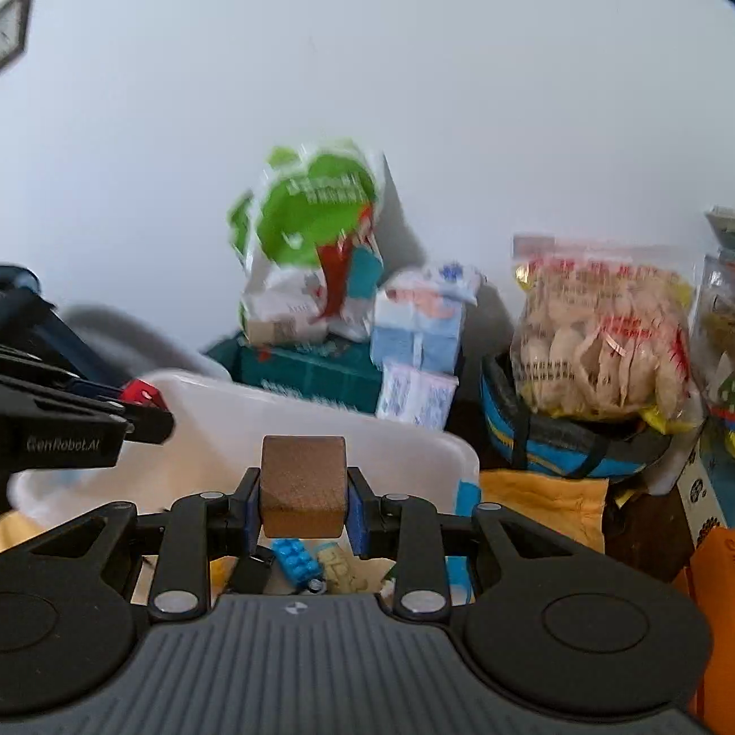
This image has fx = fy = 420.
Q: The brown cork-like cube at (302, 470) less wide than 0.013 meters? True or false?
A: false
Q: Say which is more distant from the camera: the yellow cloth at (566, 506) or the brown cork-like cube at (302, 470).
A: the yellow cloth
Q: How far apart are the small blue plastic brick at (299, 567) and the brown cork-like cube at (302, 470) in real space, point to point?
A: 0.236 meters
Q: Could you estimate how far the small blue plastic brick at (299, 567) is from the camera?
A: 0.323 meters
